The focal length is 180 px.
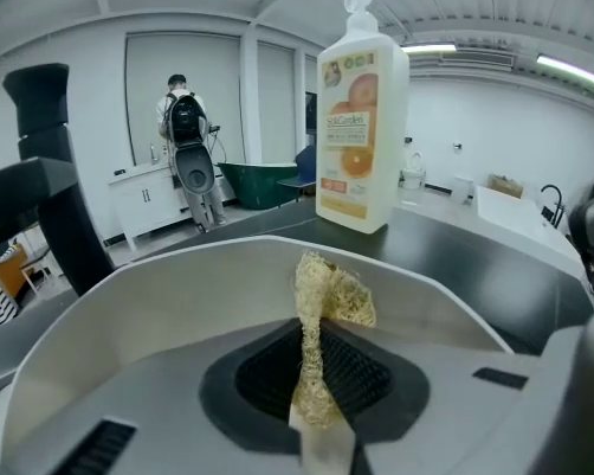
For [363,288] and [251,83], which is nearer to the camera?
[363,288]

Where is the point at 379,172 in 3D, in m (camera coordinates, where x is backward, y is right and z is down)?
(-0.172, 0.087, -0.069)

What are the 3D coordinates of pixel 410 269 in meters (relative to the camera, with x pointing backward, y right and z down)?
(-0.154, 0.109, 0.032)

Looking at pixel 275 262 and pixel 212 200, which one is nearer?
pixel 275 262

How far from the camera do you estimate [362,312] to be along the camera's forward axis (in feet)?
0.389

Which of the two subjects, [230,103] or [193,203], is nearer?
[193,203]

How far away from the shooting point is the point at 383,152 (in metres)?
0.164

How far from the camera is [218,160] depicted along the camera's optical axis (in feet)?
8.194

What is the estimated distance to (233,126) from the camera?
2448 mm

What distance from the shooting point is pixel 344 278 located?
12.3cm

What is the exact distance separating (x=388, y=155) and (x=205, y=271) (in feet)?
0.698

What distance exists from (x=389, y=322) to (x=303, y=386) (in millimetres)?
72

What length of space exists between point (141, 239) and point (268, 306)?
2.502m

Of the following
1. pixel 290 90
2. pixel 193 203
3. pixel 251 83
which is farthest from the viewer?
pixel 290 90

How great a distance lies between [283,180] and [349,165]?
2155 millimetres

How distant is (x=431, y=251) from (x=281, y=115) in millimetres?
3426

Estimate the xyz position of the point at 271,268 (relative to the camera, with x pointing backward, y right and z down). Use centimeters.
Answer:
(-14.0, -2.0, 2.4)

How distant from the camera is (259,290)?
14.5cm

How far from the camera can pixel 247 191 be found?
92.76 inches

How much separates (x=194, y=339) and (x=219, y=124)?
3.016 m

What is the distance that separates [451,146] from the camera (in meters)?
2.483

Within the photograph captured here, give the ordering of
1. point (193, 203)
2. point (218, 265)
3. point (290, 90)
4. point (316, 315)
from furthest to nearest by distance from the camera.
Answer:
point (290, 90), point (193, 203), point (218, 265), point (316, 315)

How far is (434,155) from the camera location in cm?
279.1
